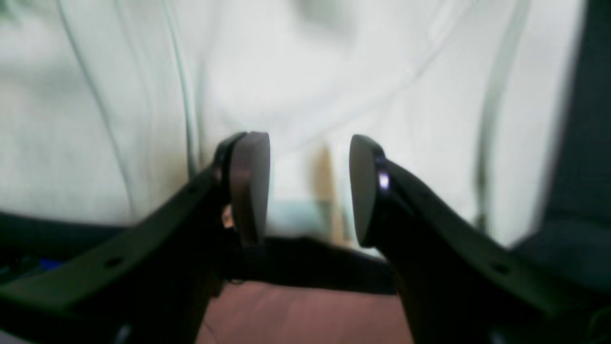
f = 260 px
Measured from the camera, point (x=205, y=47) is 128 millimetres away.
Relative to the camera, point (x=79, y=101) sits at a depth of 134 millimetres.
Of point (x=299, y=150) and point (x=233, y=182), the one with the larger depth is point (x=299, y=150).
The camera is separated from point (x=5, y=30) by 128 millimetres.
